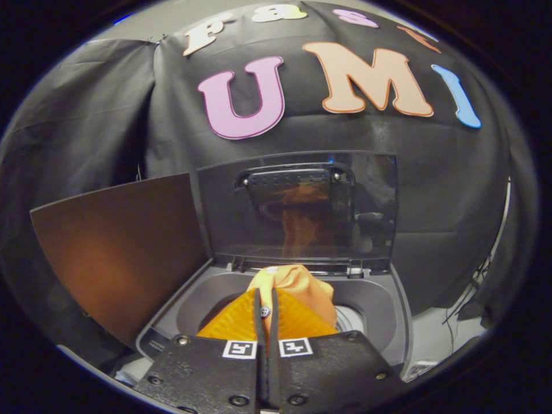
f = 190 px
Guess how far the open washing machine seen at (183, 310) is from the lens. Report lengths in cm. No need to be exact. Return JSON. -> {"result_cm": 24}
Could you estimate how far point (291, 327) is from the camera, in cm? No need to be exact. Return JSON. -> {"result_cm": 8}
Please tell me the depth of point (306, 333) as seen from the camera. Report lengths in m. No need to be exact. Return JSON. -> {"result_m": 0.07}
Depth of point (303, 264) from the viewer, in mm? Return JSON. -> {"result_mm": 323}
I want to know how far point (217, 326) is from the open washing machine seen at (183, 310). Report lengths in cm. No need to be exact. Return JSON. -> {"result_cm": 23}
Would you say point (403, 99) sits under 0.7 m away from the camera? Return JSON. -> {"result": true}
